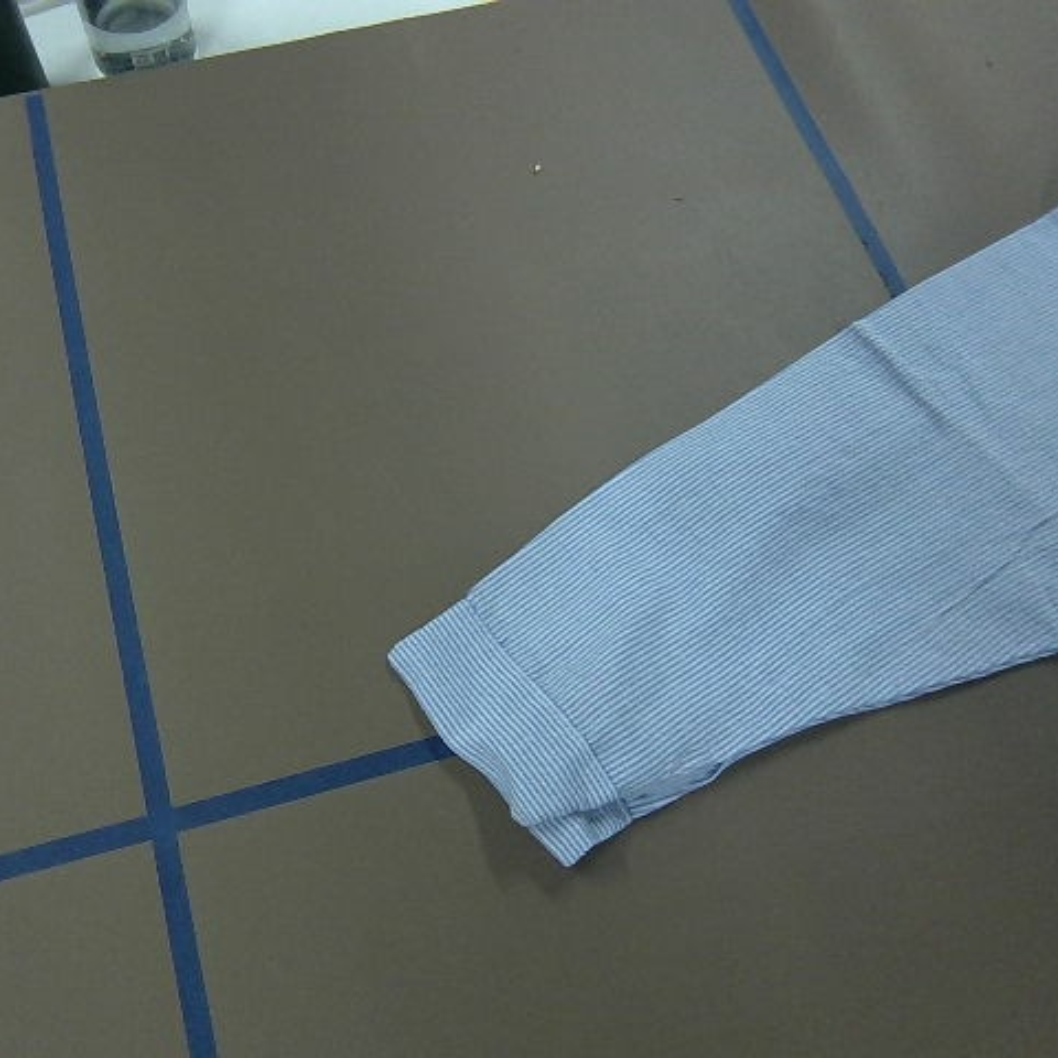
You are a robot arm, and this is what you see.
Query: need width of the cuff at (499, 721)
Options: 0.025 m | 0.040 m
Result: 0.040 m
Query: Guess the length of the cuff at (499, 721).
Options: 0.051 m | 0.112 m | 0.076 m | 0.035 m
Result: 0.112 m
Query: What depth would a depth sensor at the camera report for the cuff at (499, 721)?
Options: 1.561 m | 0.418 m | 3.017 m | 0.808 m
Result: 0.418 m
